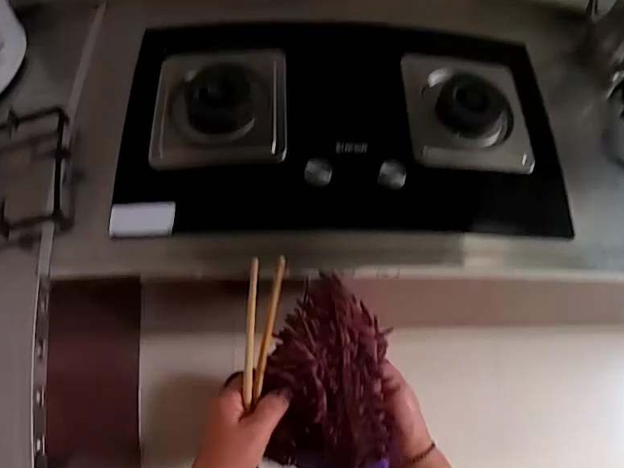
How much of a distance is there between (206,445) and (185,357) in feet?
2.965

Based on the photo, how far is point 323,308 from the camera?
0.433m

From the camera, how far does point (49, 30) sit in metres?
0.867

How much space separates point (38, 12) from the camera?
2.932 ft

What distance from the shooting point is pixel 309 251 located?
2.351ft

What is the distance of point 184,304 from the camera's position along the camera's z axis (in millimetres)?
1283

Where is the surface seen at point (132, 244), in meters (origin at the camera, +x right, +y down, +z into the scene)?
(-0.261, 0.009, 0.694)

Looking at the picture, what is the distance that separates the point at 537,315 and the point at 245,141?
1.176m

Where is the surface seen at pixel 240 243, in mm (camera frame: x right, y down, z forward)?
(-101, 12, 705)

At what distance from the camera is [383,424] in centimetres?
41.6

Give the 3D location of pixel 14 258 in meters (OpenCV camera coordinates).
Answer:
(-0.478, 0.017, 0.700)

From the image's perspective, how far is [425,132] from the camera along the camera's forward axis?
0.775 meters

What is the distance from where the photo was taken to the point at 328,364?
0.425 metres

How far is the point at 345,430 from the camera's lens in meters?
0.414
